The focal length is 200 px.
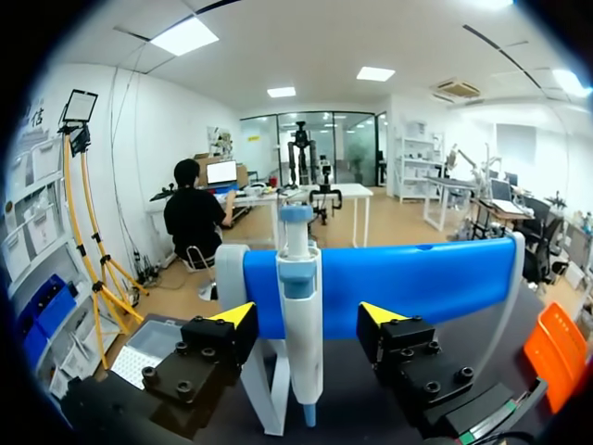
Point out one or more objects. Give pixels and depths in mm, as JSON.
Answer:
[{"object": "pipette", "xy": [302, 357], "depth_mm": 101}]

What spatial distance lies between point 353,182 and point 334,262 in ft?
18.88

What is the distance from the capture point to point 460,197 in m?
3.41

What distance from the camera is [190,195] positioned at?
3.938 ft

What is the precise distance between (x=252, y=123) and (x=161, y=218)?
4.15 meters

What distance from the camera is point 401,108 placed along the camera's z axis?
11.274ft

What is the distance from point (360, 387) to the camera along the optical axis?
23.8cm

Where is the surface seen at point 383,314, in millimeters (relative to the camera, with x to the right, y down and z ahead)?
(38, 41, 86)

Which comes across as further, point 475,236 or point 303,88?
point 303,88

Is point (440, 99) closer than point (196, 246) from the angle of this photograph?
No

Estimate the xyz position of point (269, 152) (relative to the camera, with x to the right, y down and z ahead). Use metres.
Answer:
(-1.071, -2.299, 5.285)

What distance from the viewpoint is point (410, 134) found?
11.695 feet

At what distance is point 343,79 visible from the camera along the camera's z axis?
295.2 centimetres

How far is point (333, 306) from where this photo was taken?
0.13 m

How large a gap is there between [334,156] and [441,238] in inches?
153.73

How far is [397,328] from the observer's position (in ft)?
0.22

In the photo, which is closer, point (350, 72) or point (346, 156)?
point (350, 72)

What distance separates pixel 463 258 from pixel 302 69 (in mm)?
3680
